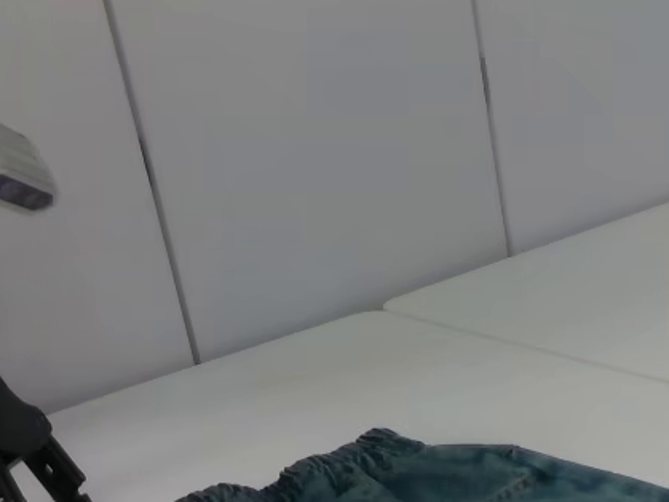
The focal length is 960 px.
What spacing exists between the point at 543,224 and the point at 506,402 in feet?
1.472

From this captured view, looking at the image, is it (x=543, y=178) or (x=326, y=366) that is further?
(x=543, y=178)

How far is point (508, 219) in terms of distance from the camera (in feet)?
3.513

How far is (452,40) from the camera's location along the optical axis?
1.009 meters

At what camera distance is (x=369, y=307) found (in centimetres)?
100.4

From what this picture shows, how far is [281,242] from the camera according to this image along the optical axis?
94.9 cm

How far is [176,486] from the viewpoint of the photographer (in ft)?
2.127

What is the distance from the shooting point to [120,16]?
33.42 inches

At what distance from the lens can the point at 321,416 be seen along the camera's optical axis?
28.55 inches

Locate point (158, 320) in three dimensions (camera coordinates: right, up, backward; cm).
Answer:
(-16.5, -6.5, -90.1)

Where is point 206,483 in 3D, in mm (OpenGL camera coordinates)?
(-86, -156, -640)

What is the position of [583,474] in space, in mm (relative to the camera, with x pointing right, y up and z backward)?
(139, -125, -541)

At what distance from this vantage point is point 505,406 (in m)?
0.671

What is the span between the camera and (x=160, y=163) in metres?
0.882

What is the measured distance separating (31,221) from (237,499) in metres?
0.386

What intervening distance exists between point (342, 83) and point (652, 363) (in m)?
0.419

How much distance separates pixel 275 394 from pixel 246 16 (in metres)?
0.351

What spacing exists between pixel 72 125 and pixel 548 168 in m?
0.525

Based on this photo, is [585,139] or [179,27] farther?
[585,139]

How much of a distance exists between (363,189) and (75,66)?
30.6 cm

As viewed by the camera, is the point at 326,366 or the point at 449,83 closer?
the point at 326,366
